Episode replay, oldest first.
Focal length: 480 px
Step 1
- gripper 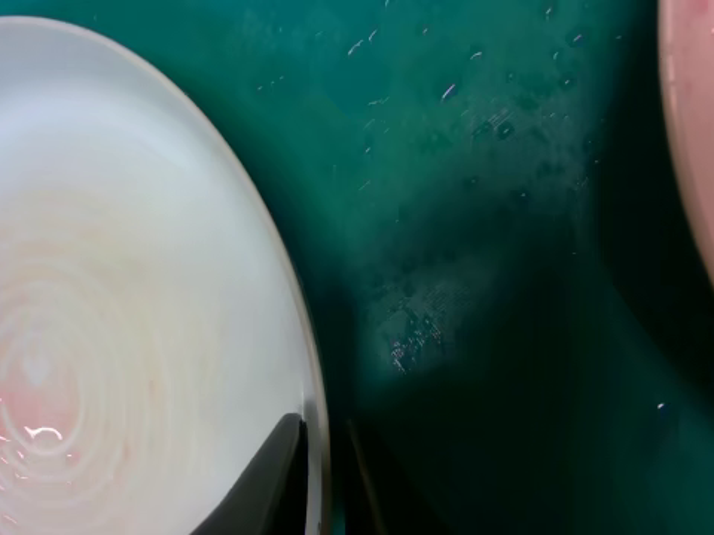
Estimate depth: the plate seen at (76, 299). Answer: 12.0 centimeters
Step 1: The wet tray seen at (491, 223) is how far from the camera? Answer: 9.3 centimeters
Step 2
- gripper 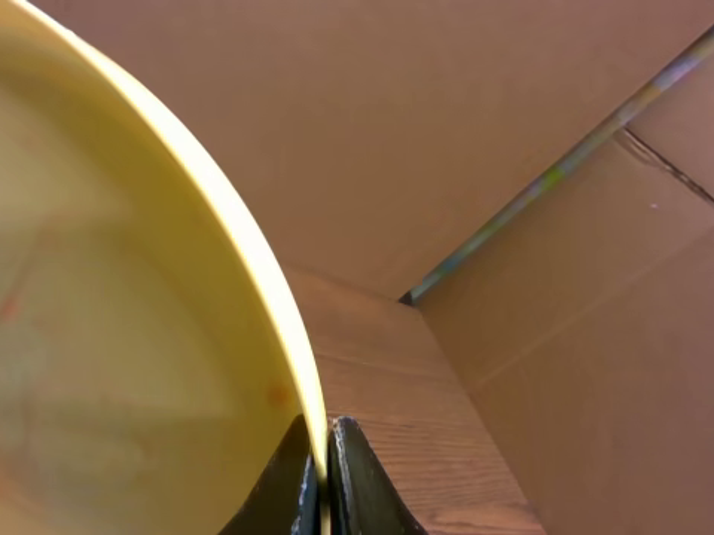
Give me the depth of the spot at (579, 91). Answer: 66.3 centimeters
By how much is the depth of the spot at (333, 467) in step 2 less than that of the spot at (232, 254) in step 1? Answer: 3.3 centimeters
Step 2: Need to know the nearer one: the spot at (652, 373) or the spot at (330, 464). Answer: the spot at (330, 464)
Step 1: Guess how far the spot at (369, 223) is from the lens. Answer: 10.1 centimeters
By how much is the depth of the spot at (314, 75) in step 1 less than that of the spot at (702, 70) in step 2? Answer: 59.7 centimeters
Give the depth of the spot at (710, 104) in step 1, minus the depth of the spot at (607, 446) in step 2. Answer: -59.3 centimeters
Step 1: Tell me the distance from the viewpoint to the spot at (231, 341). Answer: 10.6 centimeters
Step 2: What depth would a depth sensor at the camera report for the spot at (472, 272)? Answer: 84.3 centimeters
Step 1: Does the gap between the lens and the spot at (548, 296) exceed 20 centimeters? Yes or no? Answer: no
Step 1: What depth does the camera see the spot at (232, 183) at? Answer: 10.6 centimeters
